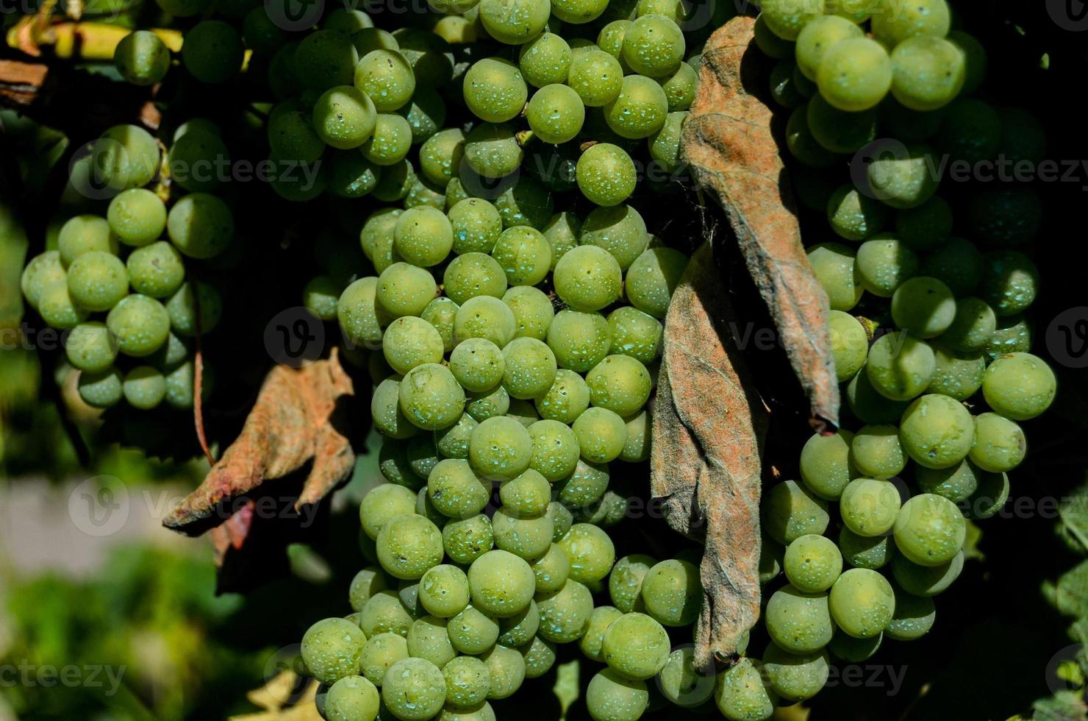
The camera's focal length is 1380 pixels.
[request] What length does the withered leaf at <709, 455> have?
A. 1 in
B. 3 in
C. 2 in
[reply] B
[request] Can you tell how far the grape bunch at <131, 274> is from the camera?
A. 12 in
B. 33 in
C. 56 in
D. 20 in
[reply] A
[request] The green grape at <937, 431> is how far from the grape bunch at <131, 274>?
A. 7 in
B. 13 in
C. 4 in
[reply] A
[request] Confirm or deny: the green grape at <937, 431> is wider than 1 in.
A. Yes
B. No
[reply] B
